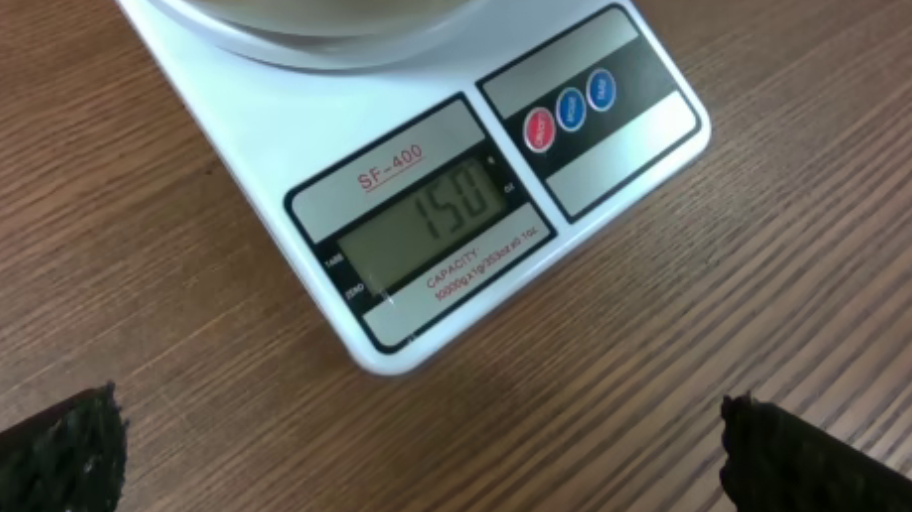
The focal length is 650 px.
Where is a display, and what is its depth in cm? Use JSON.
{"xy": [452, 207], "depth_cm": 20.0}
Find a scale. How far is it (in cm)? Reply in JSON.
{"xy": [434, 167], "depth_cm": 20.1}
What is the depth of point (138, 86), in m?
0.213
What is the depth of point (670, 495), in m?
0.206
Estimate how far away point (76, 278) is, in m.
0.191
